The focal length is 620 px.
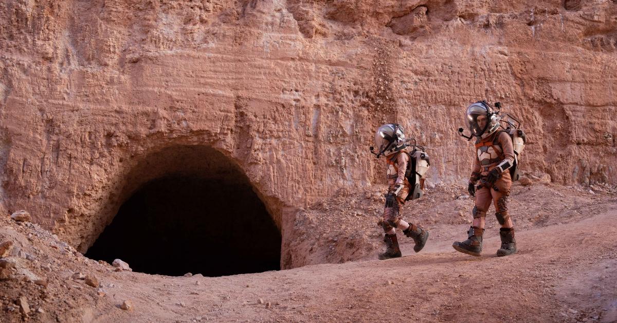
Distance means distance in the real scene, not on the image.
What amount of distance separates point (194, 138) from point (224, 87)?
3.26ft

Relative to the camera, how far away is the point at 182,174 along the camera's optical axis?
12.3 metres

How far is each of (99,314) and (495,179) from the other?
419 cm

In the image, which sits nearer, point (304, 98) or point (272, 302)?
point (272, 302)

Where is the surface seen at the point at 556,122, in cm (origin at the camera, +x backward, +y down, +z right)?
(-1174, -74, 466)

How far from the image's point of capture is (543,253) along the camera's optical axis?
253 inches

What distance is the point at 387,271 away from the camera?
6.56 metres

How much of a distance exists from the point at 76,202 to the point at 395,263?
534 cm

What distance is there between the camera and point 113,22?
1062 cm

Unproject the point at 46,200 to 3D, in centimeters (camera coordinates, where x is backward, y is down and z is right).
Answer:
(-969, 61, -407)

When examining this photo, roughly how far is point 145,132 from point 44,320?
19.5 ft

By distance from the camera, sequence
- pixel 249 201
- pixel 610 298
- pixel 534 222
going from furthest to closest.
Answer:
pixel 249 201
pixel 534 222
pixel 610 298

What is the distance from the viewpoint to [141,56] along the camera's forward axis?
1040cm

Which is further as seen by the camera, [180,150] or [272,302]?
[180,150]

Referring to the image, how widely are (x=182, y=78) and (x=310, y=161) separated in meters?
2.56

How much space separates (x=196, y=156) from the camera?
11453 millimetres

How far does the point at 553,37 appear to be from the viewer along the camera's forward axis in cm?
1191

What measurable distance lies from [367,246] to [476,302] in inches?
155

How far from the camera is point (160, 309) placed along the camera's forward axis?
212 inches

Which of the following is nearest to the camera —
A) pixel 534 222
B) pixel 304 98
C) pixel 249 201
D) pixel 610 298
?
pixel 610 298

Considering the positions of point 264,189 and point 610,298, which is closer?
point 610,298

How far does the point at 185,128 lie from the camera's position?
10.2 m

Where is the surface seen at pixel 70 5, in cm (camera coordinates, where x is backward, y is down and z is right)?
(-1066, -266, -406)
